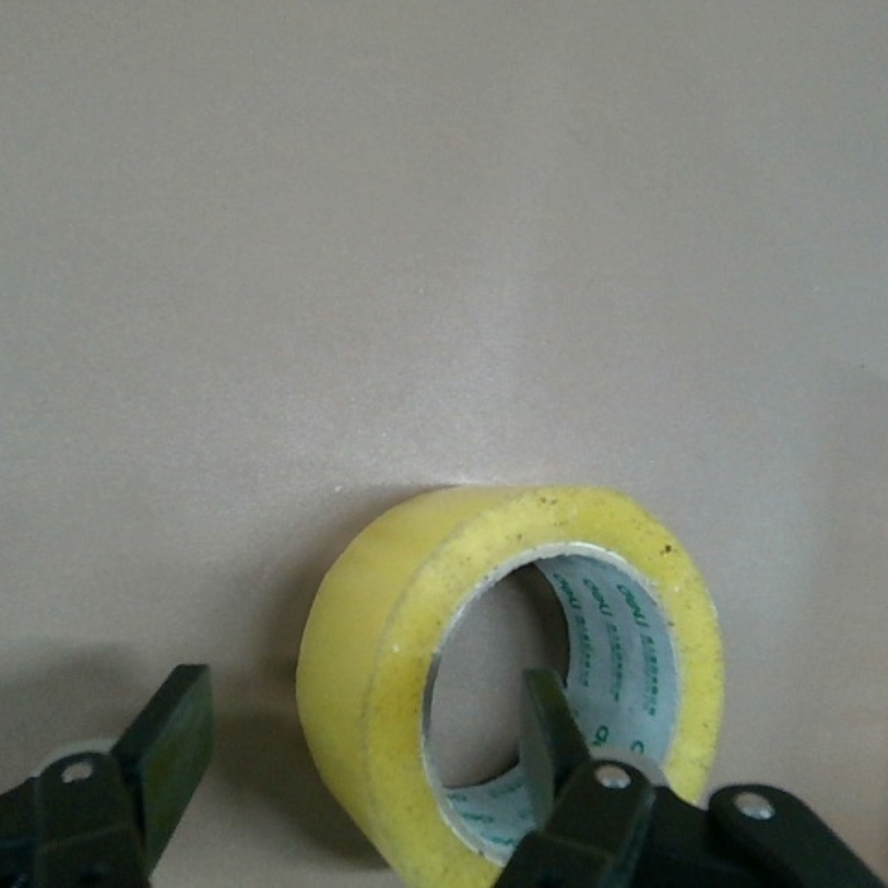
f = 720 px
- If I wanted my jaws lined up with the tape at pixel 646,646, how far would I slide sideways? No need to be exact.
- 8 centimetres to the right.
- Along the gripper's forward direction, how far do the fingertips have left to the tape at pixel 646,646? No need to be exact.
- 3 centimetres.
